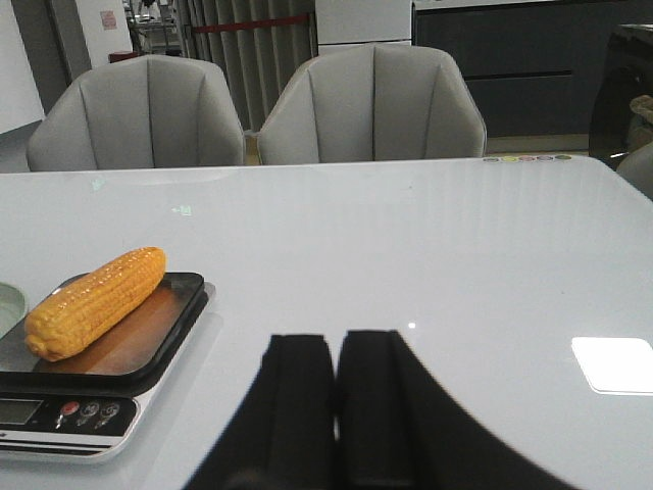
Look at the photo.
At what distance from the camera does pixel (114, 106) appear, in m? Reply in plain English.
Looking through the camera, pixel (114, 106) is about 1.192 m away.

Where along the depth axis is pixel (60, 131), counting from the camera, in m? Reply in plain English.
The camera sees pixel (60, 131) at a depth of 1.142 m.

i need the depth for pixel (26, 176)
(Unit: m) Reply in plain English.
Pixel (26, 176) sits 0.946 m from the camera.

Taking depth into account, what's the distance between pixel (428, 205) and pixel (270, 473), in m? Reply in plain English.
The distance from pixel (428, 205) to pixel (270, 473) is 0.641 m.

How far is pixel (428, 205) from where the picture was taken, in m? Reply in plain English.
The range from the camera to pixel (428, 205) is 0.691 m.

